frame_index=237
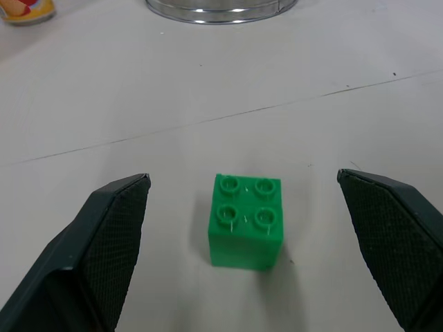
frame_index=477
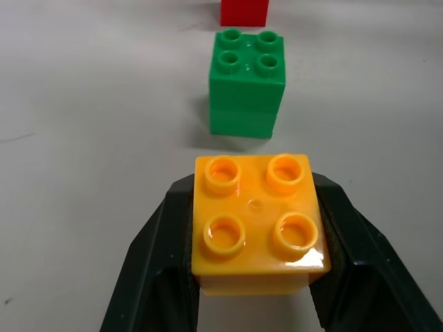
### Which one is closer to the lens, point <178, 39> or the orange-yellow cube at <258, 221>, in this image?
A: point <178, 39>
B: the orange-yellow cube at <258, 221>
B

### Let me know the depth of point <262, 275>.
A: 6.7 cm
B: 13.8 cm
A

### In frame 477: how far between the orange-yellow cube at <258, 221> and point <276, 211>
0.6 cm.

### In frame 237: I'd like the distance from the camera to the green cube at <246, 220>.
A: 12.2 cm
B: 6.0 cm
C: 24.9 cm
A

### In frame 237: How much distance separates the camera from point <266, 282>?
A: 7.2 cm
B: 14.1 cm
B

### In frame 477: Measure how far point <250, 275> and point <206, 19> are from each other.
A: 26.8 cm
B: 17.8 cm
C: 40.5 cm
B

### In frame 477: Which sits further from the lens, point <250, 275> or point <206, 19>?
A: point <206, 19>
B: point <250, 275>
A

